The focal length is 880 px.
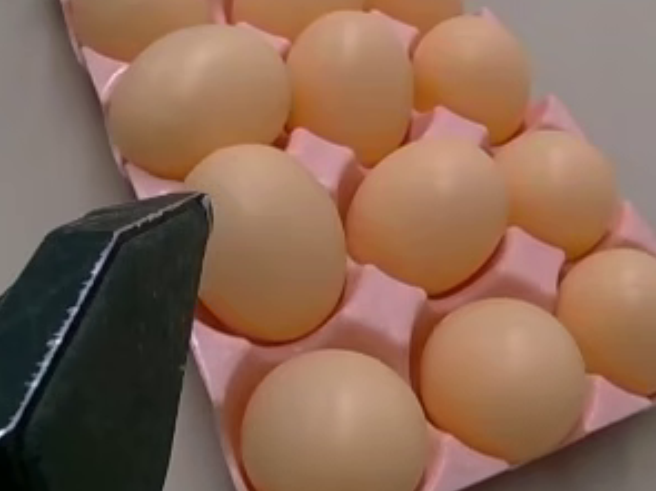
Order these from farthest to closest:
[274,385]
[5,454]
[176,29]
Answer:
[176,29] > [274,385] > [5,454]

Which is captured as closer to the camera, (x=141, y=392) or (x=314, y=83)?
(x=141, y=392)

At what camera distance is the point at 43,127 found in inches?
10.96

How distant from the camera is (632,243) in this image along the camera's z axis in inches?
10.25

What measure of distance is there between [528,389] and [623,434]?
0.176 ft

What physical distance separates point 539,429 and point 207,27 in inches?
5.45

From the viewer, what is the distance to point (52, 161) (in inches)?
10.67

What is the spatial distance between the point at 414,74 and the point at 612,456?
128 mm

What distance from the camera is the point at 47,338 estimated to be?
0.220 ft

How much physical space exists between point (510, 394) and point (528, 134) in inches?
3.72

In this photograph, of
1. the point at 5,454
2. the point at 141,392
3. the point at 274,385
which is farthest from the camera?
the point at 274,385

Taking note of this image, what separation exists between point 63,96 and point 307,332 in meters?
0.125

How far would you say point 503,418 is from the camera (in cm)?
20.9

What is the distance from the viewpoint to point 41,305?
70 millimetres

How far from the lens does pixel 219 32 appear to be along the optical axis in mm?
241

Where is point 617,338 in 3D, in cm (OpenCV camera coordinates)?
(7.7, 2.5, 23.0)

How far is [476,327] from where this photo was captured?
0.715 feet

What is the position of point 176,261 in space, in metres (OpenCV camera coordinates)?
(-0.015, 0.001, 0.094)

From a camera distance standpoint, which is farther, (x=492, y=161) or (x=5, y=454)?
(x=492, y=161)

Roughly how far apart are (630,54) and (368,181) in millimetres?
187

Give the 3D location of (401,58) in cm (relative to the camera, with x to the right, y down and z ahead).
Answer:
(2.2, -5.7, 26.4)

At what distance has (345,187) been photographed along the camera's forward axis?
0.245m
